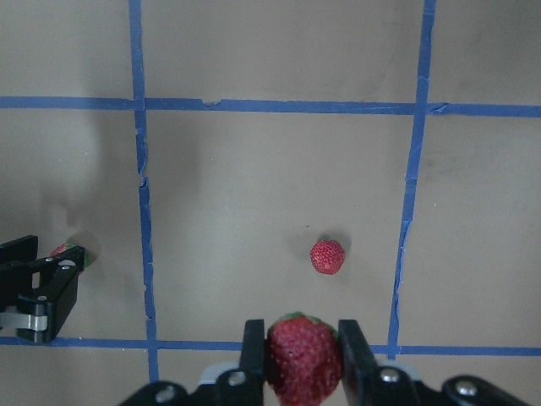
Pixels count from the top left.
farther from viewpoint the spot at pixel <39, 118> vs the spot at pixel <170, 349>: the spot at pixel <170, 349>
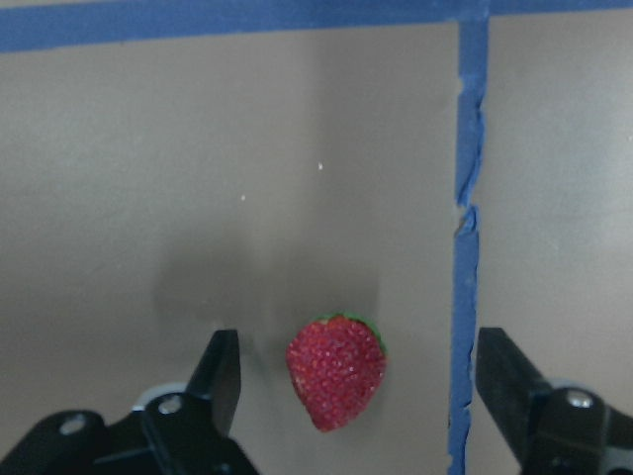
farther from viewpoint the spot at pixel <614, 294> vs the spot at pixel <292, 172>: the spot at pixel <614, 294>
